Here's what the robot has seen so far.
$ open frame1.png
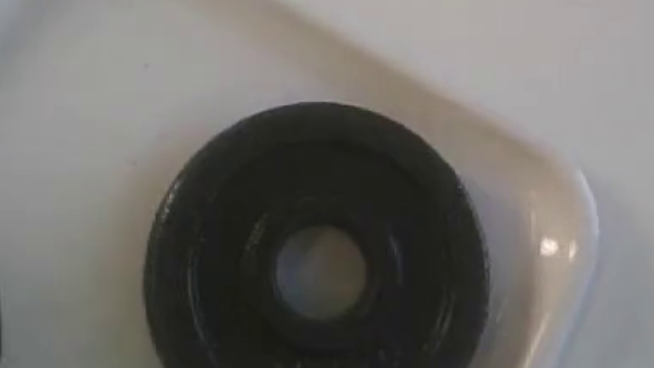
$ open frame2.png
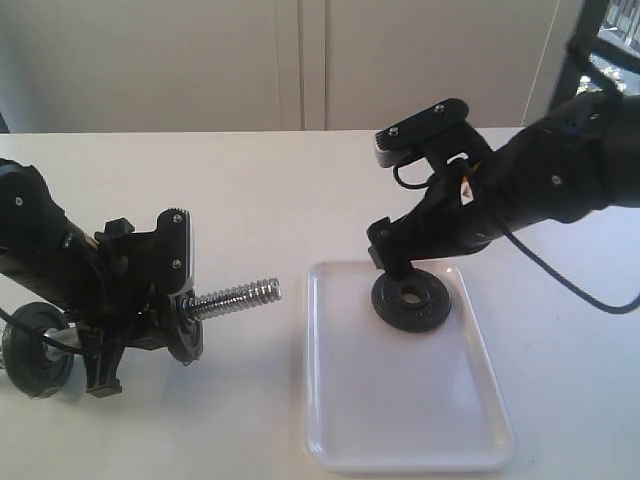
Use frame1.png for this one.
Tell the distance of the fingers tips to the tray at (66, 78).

~16.0 cm

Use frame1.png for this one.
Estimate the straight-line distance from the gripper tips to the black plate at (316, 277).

~11.4 cm

